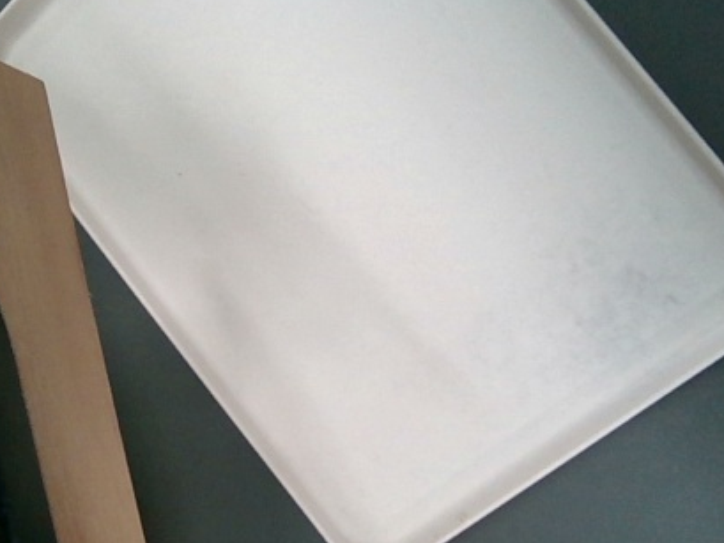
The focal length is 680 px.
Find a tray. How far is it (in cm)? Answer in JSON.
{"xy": [427, 232], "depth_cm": 35.5}
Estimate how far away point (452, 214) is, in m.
0.35
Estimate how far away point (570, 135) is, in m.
0.33
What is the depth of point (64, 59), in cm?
39.0
